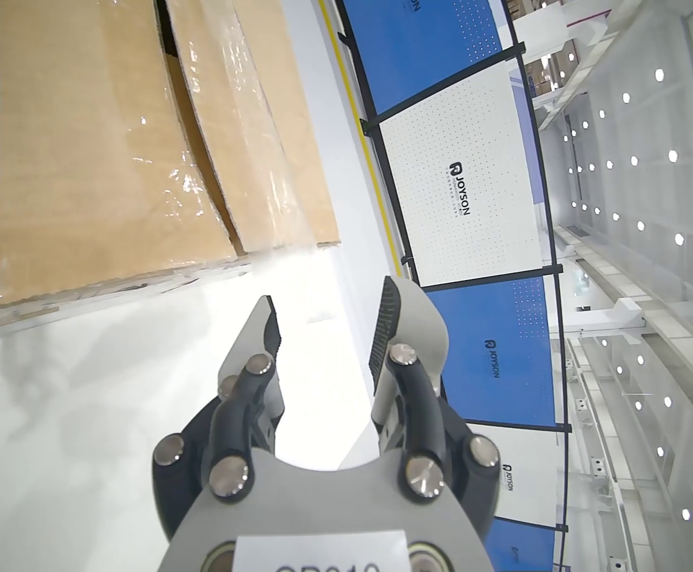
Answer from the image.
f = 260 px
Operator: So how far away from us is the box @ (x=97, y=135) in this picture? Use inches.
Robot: Looks like 4.1 inches.
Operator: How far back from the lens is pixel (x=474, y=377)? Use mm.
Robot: Maybe 2454 millimetres.
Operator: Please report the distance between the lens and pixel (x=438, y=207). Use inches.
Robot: That's 85.3 inches.
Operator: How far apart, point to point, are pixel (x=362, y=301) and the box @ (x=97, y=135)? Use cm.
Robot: ~164.6 centimetres
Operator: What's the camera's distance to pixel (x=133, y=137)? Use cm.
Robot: It's 11.4 centimetres away.
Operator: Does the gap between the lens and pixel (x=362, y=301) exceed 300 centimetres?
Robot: no
